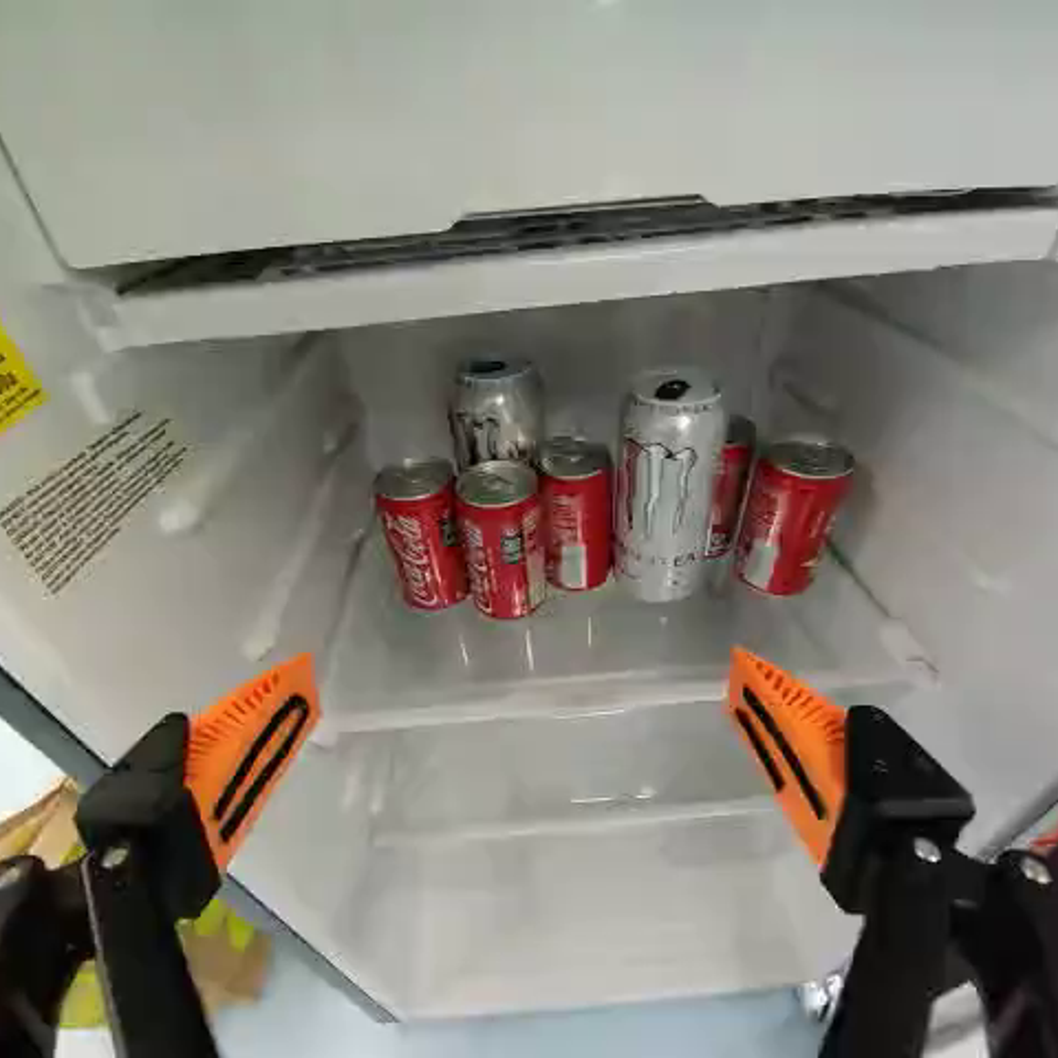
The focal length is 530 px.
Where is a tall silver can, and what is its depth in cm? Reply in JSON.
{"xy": [671, 492], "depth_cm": 31.9}
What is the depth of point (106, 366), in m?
0.19
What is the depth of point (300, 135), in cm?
14.6
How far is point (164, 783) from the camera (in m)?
0.12
